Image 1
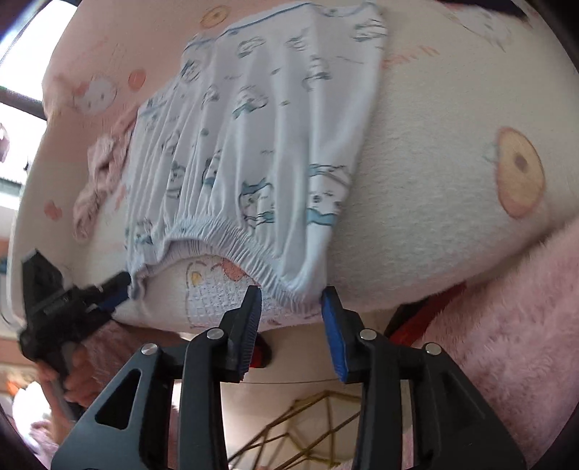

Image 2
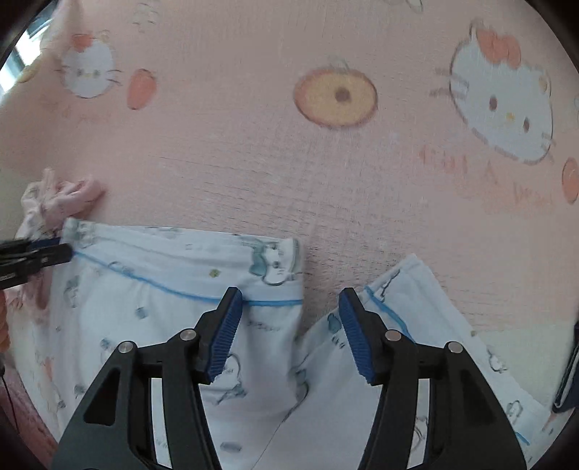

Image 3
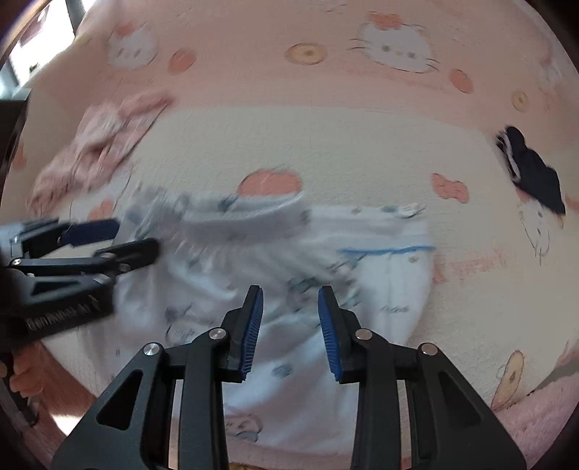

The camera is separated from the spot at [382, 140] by 23.0 cm.
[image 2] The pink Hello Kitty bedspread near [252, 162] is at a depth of 16.5 cm.
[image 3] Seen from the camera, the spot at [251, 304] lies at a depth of 9.9 cm.
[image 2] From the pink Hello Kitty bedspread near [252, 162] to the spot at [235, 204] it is 3.6 cm.
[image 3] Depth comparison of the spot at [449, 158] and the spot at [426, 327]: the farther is the spot at [449, 158].
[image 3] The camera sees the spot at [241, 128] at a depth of 23.4 cm.
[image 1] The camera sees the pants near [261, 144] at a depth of 15.1 cm.
